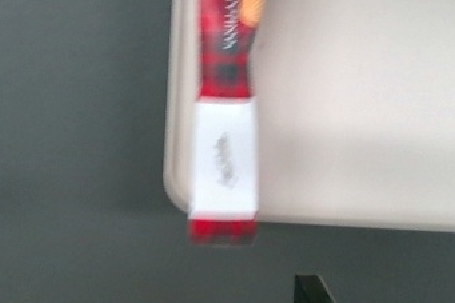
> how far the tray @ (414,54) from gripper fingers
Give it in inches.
The gap is 12.8 inches.
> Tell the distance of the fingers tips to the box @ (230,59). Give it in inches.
About 6.9 inches from the box @ (230,59).
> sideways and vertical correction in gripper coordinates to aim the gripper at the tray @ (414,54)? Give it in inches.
It's 7.8 inches right and 2.3 inches up.
